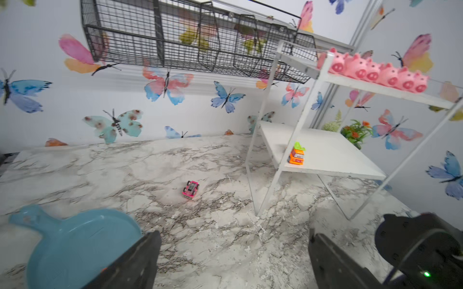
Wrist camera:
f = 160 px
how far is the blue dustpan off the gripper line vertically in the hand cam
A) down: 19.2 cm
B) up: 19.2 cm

A

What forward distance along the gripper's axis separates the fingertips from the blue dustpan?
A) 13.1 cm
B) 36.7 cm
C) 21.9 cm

A

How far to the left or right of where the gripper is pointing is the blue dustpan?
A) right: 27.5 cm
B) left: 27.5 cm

B

